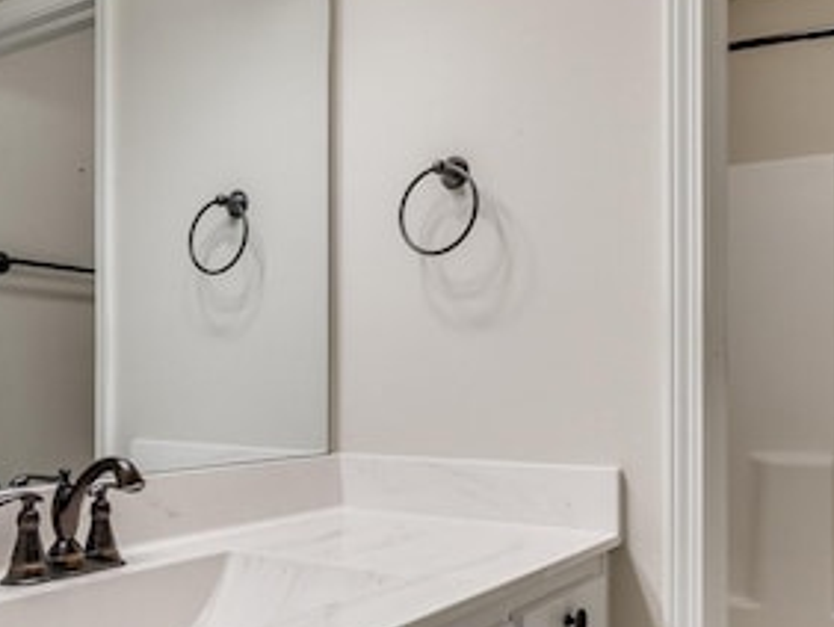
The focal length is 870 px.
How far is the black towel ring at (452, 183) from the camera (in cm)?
151.9
